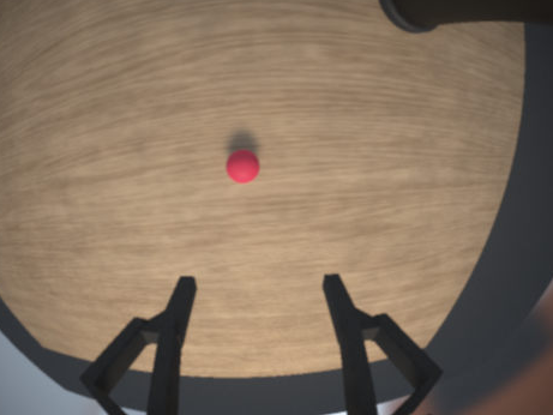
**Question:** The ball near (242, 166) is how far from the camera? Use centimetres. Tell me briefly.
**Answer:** Depth: 27.0 centimetres.

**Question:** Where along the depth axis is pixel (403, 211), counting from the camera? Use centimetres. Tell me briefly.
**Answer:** About 36.2 centimetres.

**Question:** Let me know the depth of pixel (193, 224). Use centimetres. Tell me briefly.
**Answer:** Estimated at 34.6 centimetres.

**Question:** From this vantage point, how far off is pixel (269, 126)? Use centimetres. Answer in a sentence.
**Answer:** I'd say 28.9 centimetres.

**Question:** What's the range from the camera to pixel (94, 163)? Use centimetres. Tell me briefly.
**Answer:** Maybe 28.6 centimetres.

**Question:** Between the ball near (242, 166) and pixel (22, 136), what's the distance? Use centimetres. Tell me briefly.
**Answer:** About 37.5 centimetres, straight-line.

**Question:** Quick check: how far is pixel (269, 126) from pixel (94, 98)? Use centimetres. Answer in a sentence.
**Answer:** That's roughly 23.4 centimetres.

